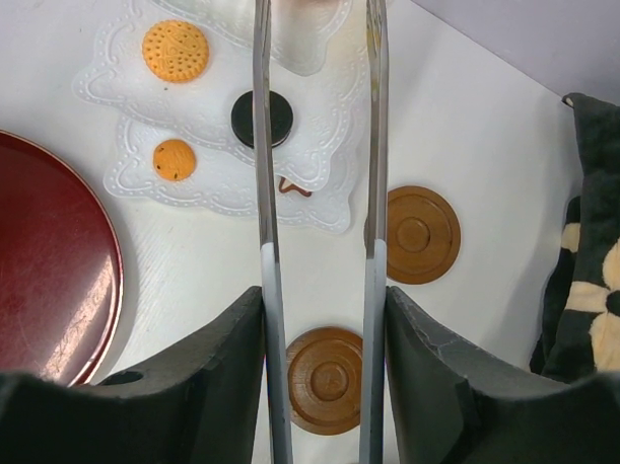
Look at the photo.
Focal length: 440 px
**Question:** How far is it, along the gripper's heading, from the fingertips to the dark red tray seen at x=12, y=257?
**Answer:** Approx. 171 mm.

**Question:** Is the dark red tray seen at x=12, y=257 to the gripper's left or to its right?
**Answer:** Left!

